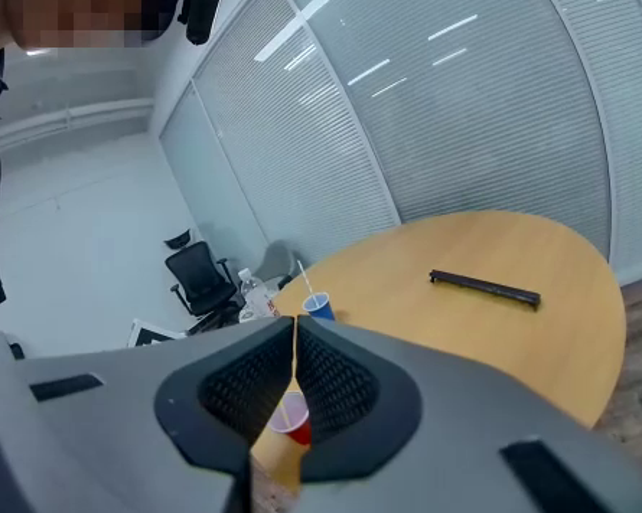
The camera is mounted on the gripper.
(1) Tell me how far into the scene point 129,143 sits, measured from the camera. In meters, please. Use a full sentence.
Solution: The scene depth at point 129,143 is 1.80 m.
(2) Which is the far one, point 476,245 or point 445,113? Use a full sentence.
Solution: Between point 476,245 and point 445,113, the greater distance from the camera belongs to point 445,113.
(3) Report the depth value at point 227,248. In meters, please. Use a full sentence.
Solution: In this image, the depth of point 227,248 is roughly 2.26 m.
